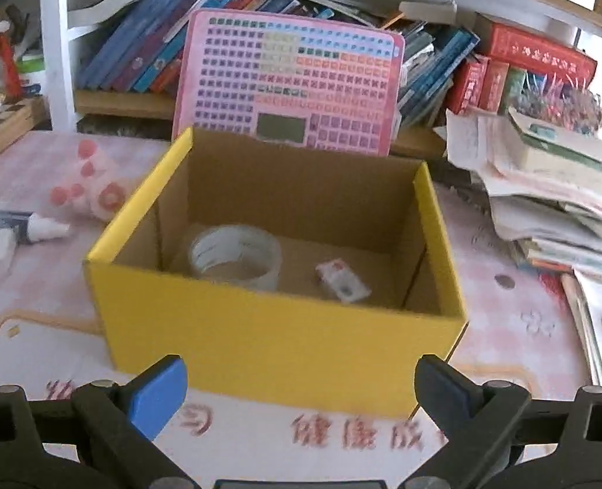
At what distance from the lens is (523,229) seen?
46.4 cm

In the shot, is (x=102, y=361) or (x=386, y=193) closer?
(x=102, y=361)

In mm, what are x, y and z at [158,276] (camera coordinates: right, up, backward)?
(-83, -18, -243)

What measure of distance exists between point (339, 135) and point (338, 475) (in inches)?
18.11

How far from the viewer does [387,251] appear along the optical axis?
0.475 meters

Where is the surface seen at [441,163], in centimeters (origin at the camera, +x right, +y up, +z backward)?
(21.8, 12.6, -64.4)

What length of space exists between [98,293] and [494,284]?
16.09 inches

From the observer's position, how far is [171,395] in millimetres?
109

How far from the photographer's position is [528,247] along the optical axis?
47.9cm

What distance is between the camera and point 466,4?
682mm

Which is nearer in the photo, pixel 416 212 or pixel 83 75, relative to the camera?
pixel 416 212

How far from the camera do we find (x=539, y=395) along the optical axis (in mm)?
346

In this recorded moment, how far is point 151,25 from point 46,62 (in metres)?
0.180

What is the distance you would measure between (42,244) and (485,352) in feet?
1.551

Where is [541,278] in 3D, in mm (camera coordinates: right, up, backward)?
(300, -40, -486)

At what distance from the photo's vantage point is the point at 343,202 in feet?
1.456

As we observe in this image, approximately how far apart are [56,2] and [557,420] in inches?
28.41

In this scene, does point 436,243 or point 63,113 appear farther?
point 63,113

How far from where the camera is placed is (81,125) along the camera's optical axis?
0.677 m

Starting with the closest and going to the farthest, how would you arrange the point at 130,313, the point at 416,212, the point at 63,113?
the point at 130,313 < the point at 416,212 < the point at 63,113

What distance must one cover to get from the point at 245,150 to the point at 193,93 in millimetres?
235

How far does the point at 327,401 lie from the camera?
30.7 centimetres

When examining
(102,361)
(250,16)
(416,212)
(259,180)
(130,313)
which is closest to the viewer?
(130,313)
